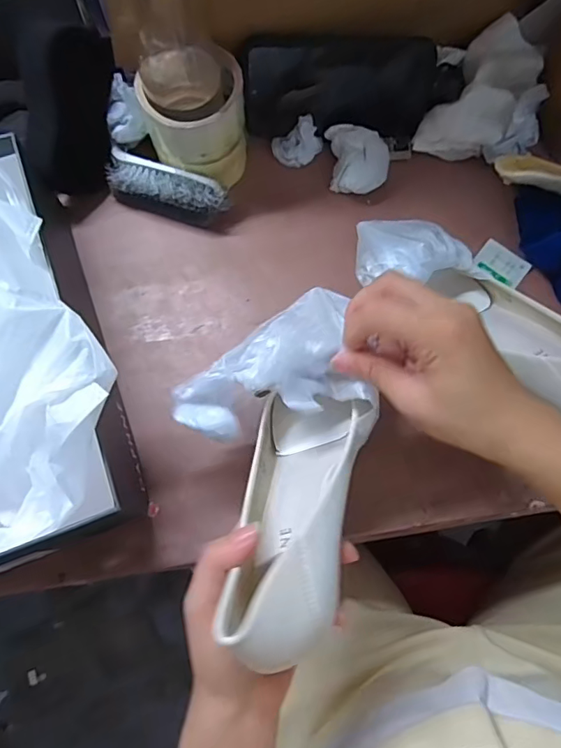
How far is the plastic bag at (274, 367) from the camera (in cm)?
33.6
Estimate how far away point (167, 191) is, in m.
0.436
